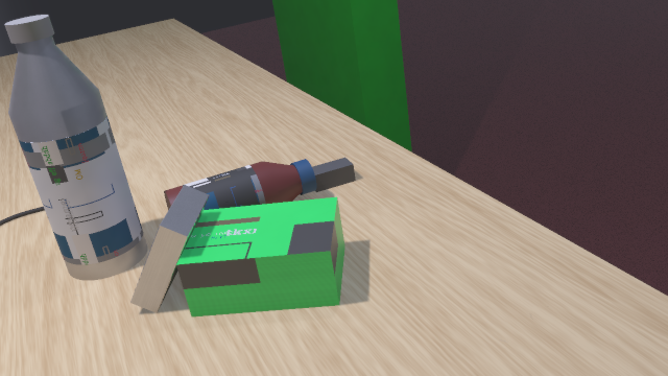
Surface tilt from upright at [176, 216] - 58°
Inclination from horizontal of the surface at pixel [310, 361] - 0°
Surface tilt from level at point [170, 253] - 90°
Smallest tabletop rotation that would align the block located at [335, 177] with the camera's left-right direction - 21°
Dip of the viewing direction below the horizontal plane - 26°
